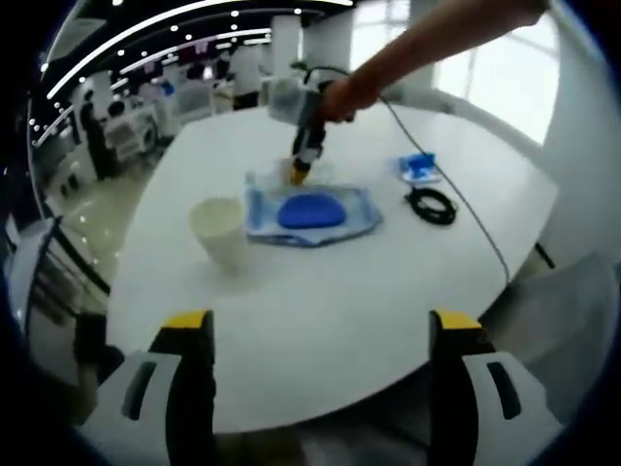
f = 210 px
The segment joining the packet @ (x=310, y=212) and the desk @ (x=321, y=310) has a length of 16 centimetres.
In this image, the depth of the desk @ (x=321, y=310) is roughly 23 centimetres.
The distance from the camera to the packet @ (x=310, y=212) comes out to 32 centimetres.
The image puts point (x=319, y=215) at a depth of 32 centimetres.
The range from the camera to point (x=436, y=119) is 104 centimetres.
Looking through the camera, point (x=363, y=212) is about 33 centimetres away.
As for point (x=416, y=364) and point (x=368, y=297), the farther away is point (x=368, y=297).
